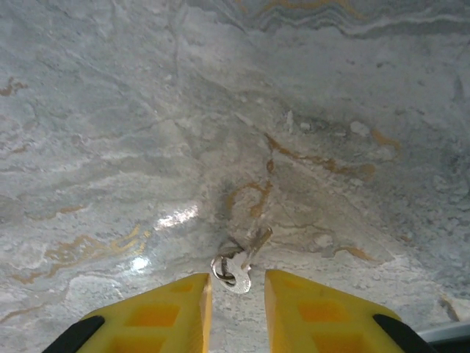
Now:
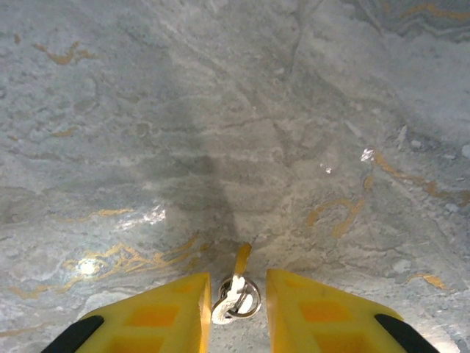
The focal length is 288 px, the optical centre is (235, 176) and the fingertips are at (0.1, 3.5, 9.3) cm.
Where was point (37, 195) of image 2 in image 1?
[13, 201]
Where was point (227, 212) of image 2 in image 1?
[157, 202]
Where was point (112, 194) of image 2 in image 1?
[67, 195]
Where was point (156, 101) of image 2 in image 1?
[79, 116]
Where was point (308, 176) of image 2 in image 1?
[215, 165]
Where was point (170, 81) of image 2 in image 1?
[86, 99]
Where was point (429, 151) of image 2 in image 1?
[320, 131]
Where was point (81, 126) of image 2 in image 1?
[31, 142]
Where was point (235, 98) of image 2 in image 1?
[138, 105]
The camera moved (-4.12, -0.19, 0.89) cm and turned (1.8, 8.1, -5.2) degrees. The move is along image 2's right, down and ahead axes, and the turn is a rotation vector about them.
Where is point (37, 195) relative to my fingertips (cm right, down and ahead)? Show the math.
Same point in image 1: (13, 201)
Lens distortion: small
Corrected for the turn = (13, 201) rotated by (-1.8, -8.1, 5.2) degrees = (-63, 189)
Shift in x = -63 − 37 = -100 px
Pixels from centre = -63 − 235 = -298 px
Depth = (focal length × move right − pixels from centre × move ahead) ÷ shift = (288 × (-4.12) − (-298) × 0.89) ÷ (-100) = (-1186.56 − (-265.22)) ÷ (-100) = -921.34 ÷ (-100) = 9.2 cm
Right of the camera = (x − centre x) × depth ÷ focal length = (37 − 235) × 9.2 ÷ 288 = -6.3 cm
Down from the camera = (y − centre y) × depth ÷ focal length = (195 − 176) × 9.2 ÷ 288 = 0.6 cm
From the fingertips = (right, down, depth) − fingertips = (-6.3, 0.6, 9.2) − (0.1, 3.5, 9.3) = (-6.4, -2.9, -0.1) cm
Would closing now pinch that exact spot? no
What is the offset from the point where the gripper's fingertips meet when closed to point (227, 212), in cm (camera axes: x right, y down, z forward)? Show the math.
Same point in image 1: (157, 202)
Lens distortion: small
Corrected for the turn = (157, 202) rotated by (-1.8, -8.1, 5.2) degrees = (108, 203)
Shift in x = 108 − 227 = -119 px
Pixels from centre = 108 − 235 = -127 px
Depth = (focal length × move right − pixels from centre × move ahead) ÷ shift = (288 × (-4.12) − (-127) × 0.89) ÷ (-119) = (-1186.56 − (-113.03)) ÷ (-119) = -1073.53 ÷ (-119) = 9.0 cm
Right of the camera = (x − centre x) × depth ÷ focal length = (227 − 235) × 9.0 ÷ 288 = -0.2 cm
Down from the camera = (y − centre y) × depth ÷ focal length = (212 − 176) × 9.0 ÷ 288 = 1.1 cm
From the fingertips = (right, down, depth) − fingertips = (-0.2, 1.1, 9.0) − (0.1, 3.5, 9.3) = (-0.3, -2.4, -0.3) cm
Would closing now pinch that exact spot? no
